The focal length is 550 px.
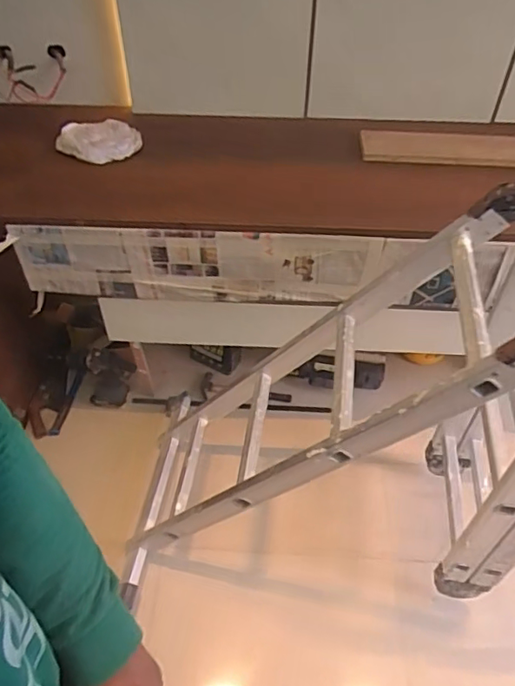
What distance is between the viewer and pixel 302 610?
1.374 metres

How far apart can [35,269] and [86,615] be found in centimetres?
89.5

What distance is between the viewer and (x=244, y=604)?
137.4 cm

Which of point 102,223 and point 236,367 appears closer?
point 102,223

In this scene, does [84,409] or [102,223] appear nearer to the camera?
[102,223]

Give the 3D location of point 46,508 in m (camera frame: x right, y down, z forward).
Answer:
(-0.173, 0.135, 0.449)

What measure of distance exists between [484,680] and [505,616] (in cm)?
15.5

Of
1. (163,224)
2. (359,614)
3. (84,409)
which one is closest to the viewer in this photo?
(163,224)

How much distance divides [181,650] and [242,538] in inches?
11.56

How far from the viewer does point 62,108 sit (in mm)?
1359

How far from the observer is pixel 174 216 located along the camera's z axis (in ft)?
3.624

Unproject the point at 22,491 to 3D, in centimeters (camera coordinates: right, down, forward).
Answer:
(-18.7, 11.7, 43.5)

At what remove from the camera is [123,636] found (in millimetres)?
476

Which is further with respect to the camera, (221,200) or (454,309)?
(454,309)

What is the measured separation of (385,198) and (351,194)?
0.232 feet

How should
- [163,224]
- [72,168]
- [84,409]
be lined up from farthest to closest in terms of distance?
[84,409] > [72,168] > [163,224]

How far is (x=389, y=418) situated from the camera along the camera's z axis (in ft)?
2.707

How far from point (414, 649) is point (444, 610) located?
0.383 ft

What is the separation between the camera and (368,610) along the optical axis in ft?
4.504

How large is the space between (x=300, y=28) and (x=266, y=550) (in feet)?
3.980

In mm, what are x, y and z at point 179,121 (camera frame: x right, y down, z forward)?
(-195, -554, 1355)

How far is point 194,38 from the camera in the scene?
1236 mm

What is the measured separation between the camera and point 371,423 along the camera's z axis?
0.849m
